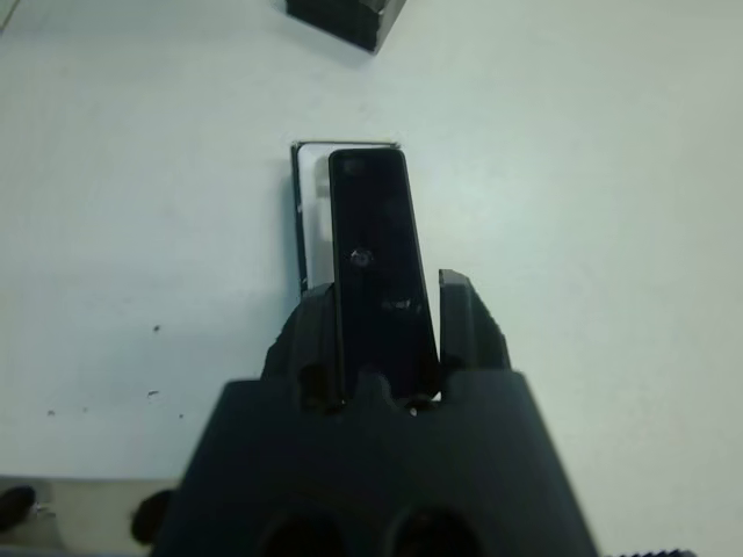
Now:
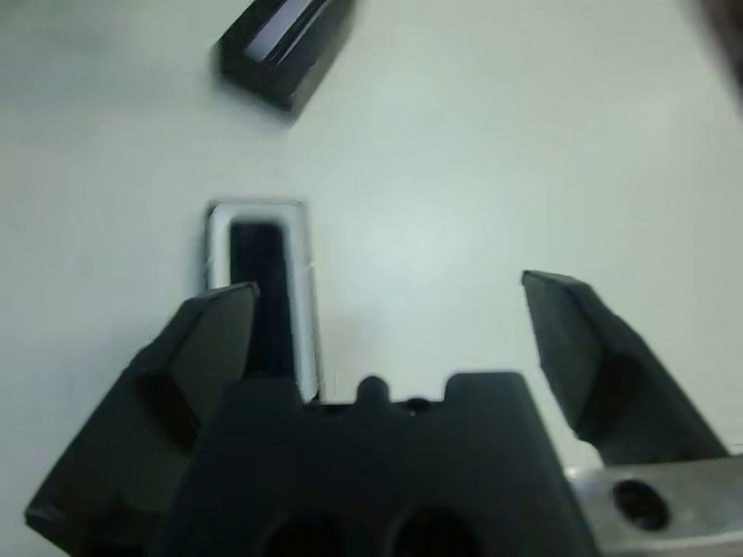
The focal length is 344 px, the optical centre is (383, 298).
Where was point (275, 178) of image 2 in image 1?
[360, 116]
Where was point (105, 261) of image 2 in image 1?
[189, 210]
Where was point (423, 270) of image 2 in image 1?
[526, 222]
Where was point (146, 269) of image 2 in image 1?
[231, 219]
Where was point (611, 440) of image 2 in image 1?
on the gripper
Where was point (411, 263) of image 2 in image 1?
[513, 214]
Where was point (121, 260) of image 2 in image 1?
[205, 209]
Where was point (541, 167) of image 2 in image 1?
[663, 101]
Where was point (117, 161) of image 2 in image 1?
[194, 100]
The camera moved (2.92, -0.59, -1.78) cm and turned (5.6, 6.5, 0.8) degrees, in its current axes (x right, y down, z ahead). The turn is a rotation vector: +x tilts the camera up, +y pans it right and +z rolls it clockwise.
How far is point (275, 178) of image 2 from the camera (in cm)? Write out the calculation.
In image 1: (360, 116)
Lens distortion: small
Without the rotation = (360, 116) rotated by (-5.6, -6.5, -0.8) degrees = (320, 155)
Disparity in x = 320 - 275 = 45 px
Pixels from centre = 320 - 383 = -63 px
Depth = (focal length · move right - pixels from centre · move ahead) / disparity = (344 · 2.92 - (-63) · (-1.78)) / 45 = (1004.48 - 112.14) / 45 = 892.34 / 45 = 19.8 cm
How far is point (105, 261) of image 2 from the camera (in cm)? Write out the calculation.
In image 1: (189, 210)
Lens distortion: small
Without the rotation = (189, 210) rotated by (-5.6, -6.5, -0.8) degrees = (137, 243)
Disparity in x = 137 - 105 = 32 px
Pixels from centre = 137 - 383 = -246 px
Depth = (focal length · move right - pixels from centre · move ahead) / disparity = (344 · 2.92 - (-246) · (-1.78)) / 32 = (1004.48 - 437.88) / 32 = 566.6 / 32 = 17.7 cm
